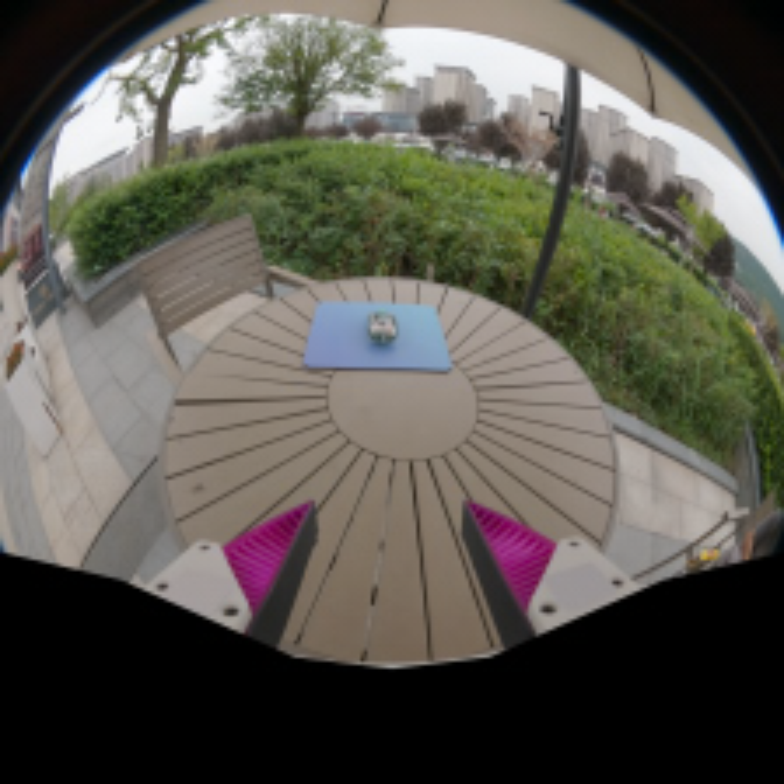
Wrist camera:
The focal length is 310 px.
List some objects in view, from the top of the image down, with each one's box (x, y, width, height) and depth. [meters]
- wooden bench: [133, 214, 179, 150]; 0.811 m
- blue mat: [304, 301, 148, 70]; 0.575 m

